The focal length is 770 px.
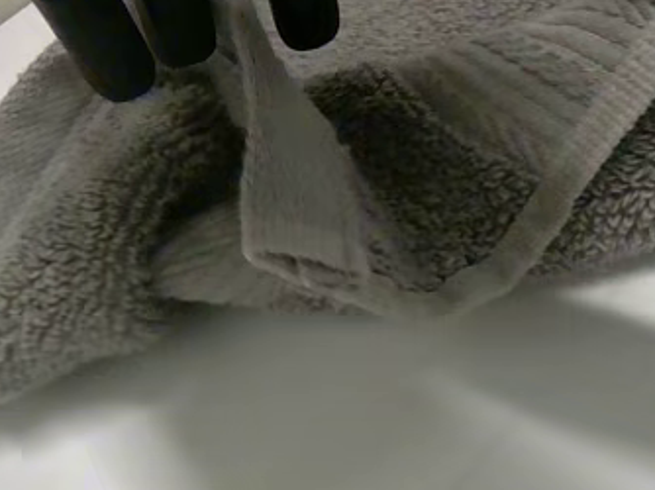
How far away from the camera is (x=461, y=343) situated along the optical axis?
0.15 metres

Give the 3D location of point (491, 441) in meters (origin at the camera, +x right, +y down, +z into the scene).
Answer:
(0.029, 0.034, 0.132)

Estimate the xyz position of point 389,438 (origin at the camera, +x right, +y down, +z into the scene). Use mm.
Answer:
(12, 36, 143)

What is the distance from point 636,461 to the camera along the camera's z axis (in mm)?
118

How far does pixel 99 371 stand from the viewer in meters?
0.20

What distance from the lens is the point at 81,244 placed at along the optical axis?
0.17 m

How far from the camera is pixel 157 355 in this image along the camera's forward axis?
0.625 ft

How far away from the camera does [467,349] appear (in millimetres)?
147

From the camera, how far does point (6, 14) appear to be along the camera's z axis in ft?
1.90

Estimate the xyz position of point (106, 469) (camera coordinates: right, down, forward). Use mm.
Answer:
(-48, 49, 175)

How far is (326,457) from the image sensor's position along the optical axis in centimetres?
14.8

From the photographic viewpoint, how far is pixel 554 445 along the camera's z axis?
126mm

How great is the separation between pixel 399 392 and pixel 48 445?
0.301 feet
